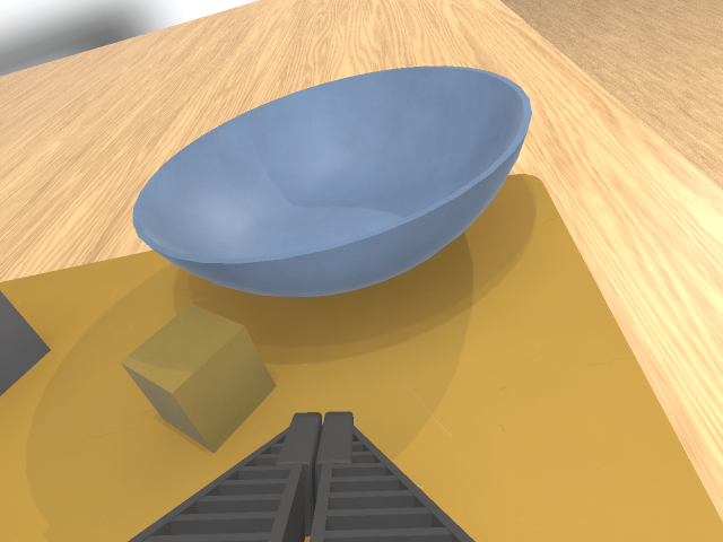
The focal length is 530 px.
(1) Distance between the spot at pixel (168, 243) and the cube near (201, 375) please
I need it in inches. Leave out the unit.
Solution: 3.2
(2) Seen from the camera, which is farther off, the bowl near (337, 181) or the cube near (201, 375)?
Solution: bowl
(3) Quick one: depth of the spot at pixel (208, 204) (inches)? Leave out the unit.
Solution: 11.0
(4) Estimate the distance from the camera to the spot at pixel (86, 251). I need it in inches. Leave out the unit.
Solution: 13.6
(5) I'm wondering how far the bowl near (337, 181) is from the spot at pixel (208, 204). I need it in inches. Leave out the unit.
Solution: 3.0
(6) From the camera's point of view, which is nearer: the spot at pixel (353, 203) or the spot at pixel (200, 462)?
Solution: spot at pixel (200, 462)
(7) how far the spot at pixel (86, 251) from the spot at pixel (353, 203)
I need it in inches. Leave out the unit.
Solution: 7.3
(8) How far is the spot at pixel (168, 243) from me, looking through this camera (inches)? Leave out the unit.
Solution: 9.1
